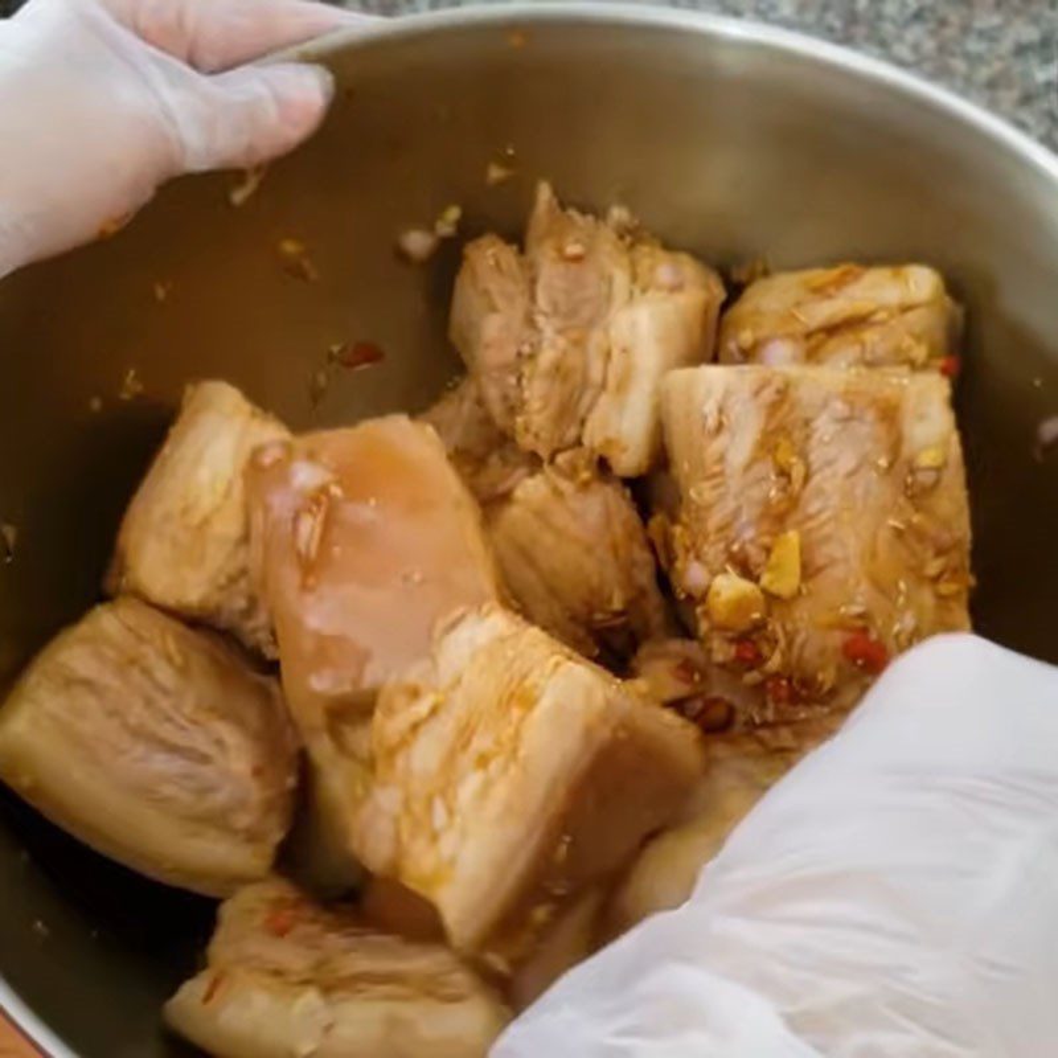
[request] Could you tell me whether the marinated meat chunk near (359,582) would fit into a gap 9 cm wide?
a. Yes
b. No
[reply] a
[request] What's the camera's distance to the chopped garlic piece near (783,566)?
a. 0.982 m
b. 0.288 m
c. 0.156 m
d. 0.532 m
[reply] d
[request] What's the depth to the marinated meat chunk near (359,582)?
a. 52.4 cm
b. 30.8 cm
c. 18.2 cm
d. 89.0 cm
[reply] a
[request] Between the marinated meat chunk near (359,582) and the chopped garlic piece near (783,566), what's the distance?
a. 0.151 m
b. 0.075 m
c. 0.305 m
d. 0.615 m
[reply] b
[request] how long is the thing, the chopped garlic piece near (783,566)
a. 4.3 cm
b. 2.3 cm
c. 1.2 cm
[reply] c
